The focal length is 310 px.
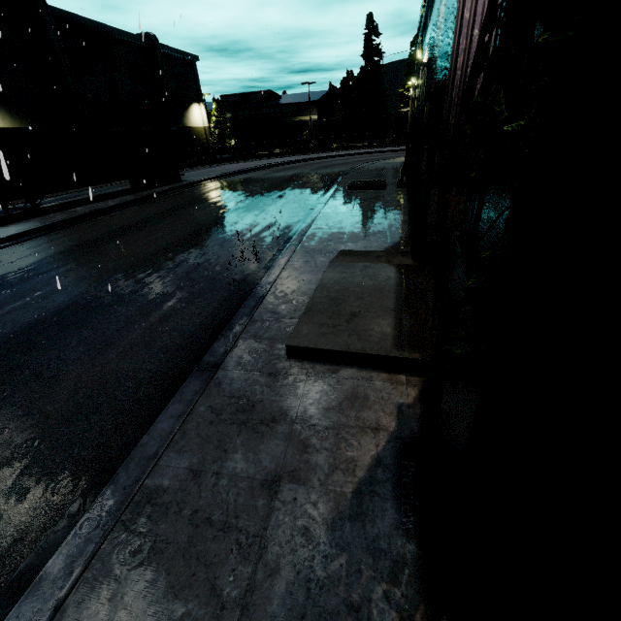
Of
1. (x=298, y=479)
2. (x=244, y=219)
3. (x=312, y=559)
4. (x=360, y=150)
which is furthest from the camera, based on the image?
(x=360, y=150)

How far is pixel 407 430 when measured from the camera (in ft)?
10.7

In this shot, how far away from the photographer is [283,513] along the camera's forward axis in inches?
103

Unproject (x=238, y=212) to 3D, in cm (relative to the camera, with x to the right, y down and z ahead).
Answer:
(-339, -462, 1458)

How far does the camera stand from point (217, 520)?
8.52 ft

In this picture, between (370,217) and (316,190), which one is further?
(316,190)

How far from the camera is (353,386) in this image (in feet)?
12.6

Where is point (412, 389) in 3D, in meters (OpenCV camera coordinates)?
(1.24, 0.96, 3.75)

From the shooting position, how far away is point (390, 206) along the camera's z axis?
41.0 ft

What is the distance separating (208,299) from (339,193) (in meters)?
11.2

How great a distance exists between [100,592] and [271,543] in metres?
1.23

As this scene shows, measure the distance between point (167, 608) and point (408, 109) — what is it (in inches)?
2436

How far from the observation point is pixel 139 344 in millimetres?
5418

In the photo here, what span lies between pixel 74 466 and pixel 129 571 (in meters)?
1.69

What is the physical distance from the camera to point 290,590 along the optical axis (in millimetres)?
2172

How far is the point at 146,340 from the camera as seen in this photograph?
218 inches

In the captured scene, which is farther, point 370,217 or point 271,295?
point 370,217

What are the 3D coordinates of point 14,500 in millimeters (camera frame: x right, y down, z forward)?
(-2989, 1913, 3131)

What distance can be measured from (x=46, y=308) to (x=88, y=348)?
2623 mm

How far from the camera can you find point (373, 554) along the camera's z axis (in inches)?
91.6

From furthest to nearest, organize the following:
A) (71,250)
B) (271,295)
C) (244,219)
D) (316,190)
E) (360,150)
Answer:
1. (360,150)
2. (316,190)
3. (244,219)
4. (71,250)
5. (271,295)

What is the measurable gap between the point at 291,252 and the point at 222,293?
2250 mm

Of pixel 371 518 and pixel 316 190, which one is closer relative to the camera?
pixel 371 518
